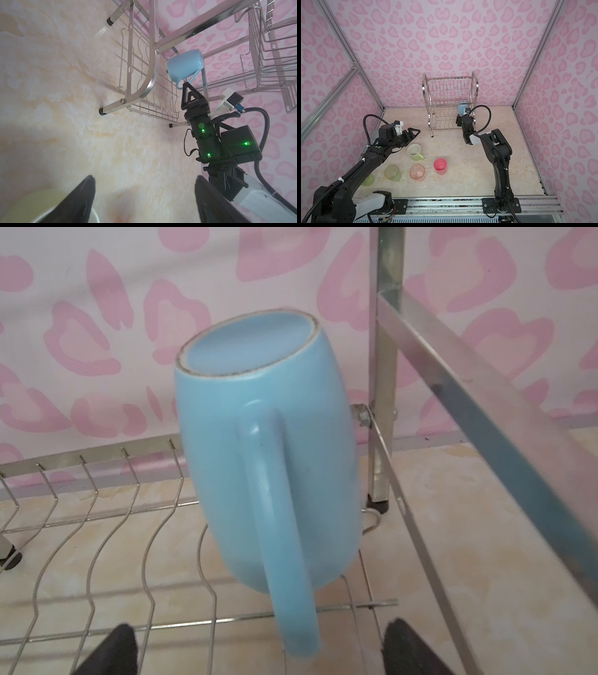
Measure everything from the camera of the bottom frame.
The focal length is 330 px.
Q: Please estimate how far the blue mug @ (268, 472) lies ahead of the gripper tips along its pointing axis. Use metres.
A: 0.032 metres.
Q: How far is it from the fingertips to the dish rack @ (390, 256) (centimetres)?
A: 15.4 centimetres.
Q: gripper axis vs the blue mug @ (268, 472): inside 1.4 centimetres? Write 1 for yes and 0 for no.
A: 0
